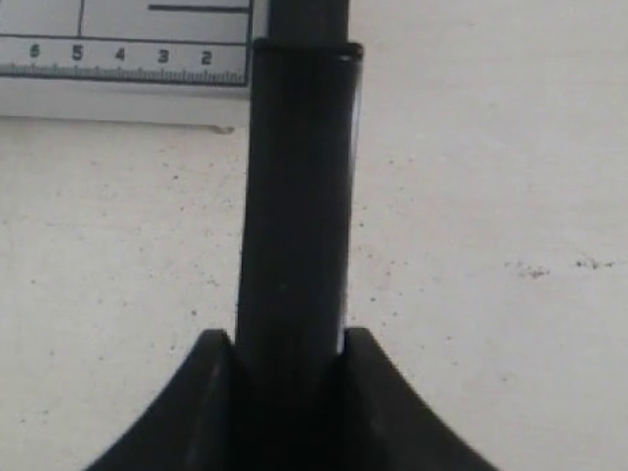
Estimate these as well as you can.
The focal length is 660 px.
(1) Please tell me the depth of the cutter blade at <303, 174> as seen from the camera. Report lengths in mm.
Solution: ~102 millimetres
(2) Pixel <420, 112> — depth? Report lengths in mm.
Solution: ~185 millimetres
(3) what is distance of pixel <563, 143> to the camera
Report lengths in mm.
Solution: ~183 millimetres
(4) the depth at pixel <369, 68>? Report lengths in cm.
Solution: ~18.6 centimetres
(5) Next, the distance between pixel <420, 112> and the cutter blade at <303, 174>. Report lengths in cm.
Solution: ~9.2 centimetres
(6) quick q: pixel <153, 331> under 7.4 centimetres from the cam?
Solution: no
